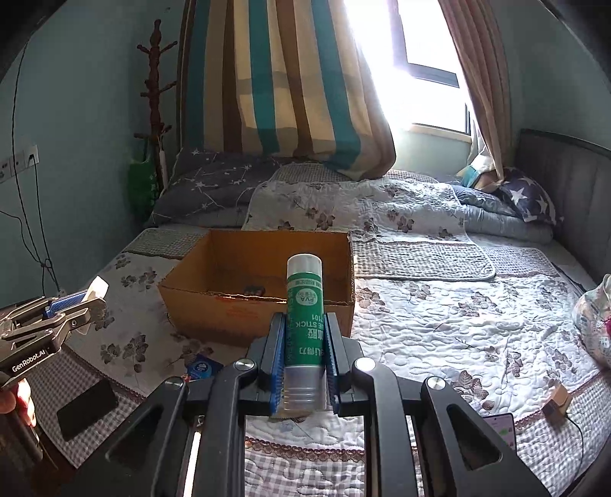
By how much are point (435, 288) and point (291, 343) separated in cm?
53.0

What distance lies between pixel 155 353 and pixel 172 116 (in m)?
1.383

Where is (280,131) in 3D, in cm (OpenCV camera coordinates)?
(-11.5, -70.4, 114.3)

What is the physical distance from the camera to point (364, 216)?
805 millimetres

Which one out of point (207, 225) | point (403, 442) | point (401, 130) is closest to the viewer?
point (403, 442)

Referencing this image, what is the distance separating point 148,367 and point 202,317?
157 millimetres

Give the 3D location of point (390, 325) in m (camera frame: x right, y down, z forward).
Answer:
(0.172, 0.125, 0.424)

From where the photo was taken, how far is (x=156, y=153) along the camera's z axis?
3.565ft

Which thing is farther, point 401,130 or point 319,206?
point 401,130

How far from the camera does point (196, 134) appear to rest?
1.141 metres

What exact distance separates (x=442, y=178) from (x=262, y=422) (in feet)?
4.280

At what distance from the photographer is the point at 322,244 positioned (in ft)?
1.699

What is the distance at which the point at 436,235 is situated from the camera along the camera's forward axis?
0.755 metres

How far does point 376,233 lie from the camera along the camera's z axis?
762 millimetres

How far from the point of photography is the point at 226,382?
7.0 cm

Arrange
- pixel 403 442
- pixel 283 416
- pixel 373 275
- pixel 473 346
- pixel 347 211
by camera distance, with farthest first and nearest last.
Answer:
pixel 347 211 > pixel 373 275 > pixel 473 346 > pixel 283 416 > pixel 403 442

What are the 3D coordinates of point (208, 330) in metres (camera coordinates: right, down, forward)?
(-0.169, 0.125, 0.390)

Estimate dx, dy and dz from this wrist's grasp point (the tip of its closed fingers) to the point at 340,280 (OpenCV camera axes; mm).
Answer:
(89, 9, 420)

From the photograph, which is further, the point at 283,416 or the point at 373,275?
the point at 373,275

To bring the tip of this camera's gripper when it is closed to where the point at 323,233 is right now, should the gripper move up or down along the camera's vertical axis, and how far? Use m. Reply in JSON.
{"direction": "up", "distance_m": 0.096}

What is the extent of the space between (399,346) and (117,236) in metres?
1.460

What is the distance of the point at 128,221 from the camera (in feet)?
3.673

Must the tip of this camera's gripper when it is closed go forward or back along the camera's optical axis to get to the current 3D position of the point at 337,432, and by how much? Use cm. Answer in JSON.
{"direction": "forward", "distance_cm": 12.3}

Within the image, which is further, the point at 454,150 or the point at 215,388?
the point at 454,150

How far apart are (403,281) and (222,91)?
1376 millimetres

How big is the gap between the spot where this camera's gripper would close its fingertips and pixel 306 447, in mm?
235

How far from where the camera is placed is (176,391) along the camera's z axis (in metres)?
0.060
